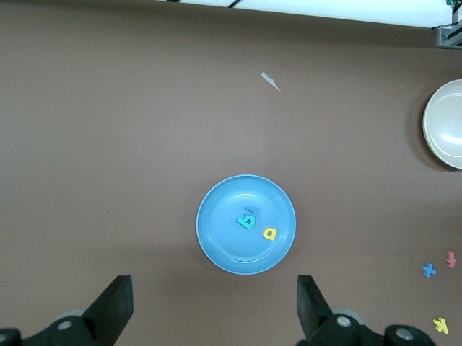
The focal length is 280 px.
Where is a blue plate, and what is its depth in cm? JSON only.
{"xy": [246, 214], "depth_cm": 57.0}
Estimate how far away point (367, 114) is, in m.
0.605
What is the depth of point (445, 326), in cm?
59.6
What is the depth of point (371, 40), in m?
0.611
